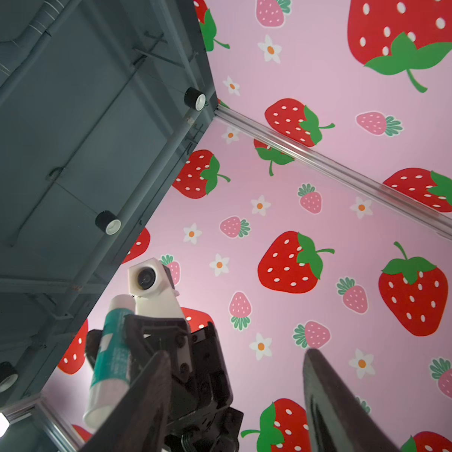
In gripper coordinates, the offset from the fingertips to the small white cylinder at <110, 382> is 2.5 inches left, 1.5 inches down and 0.7 inches forward.
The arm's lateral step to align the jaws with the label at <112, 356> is 2.7 inches left.
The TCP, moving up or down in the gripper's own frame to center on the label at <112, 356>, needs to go 1.4 inches down.
